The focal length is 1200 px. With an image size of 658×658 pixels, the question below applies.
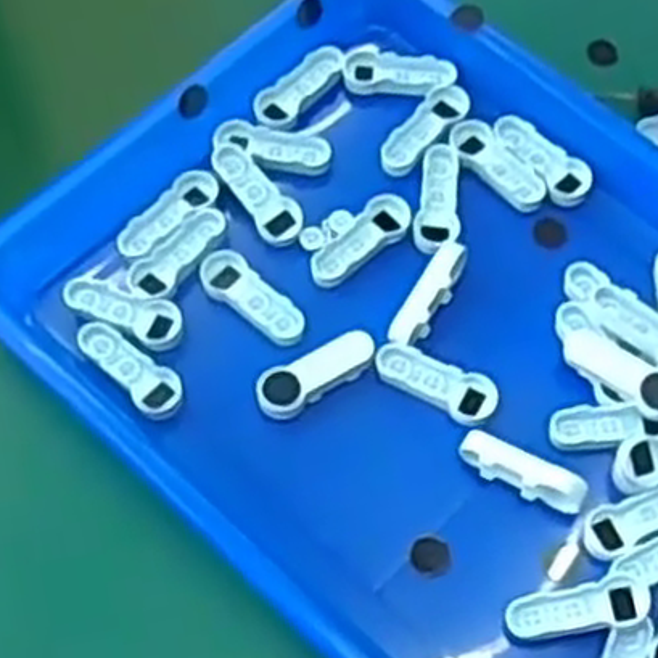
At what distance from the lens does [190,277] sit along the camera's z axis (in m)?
0.500

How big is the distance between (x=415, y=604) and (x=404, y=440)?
67 millimetres

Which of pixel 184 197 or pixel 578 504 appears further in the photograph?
pixel 184 197

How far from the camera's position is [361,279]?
1.654ft

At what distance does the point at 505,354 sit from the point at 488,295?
2.8 cm

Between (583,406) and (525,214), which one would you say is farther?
(525,214)

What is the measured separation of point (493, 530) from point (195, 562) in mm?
118

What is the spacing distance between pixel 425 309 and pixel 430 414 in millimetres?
42

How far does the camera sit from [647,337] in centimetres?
47.5

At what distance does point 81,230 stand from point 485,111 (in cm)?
18.3

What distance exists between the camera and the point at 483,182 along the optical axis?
52.3 centimetres

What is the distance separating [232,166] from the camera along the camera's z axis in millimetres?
517

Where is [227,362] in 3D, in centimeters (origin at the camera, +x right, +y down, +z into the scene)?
(-4.1, 1.4, 49.3)

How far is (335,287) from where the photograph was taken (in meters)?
0.501

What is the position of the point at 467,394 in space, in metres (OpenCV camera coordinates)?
(0.056, 0.027, 0.479)

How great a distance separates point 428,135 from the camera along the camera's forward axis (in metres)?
0.529

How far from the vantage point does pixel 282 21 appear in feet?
1.761

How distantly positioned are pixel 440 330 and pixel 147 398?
122mm

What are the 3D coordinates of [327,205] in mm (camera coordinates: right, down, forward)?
(0, -53, 518)

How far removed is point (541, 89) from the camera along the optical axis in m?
0.526
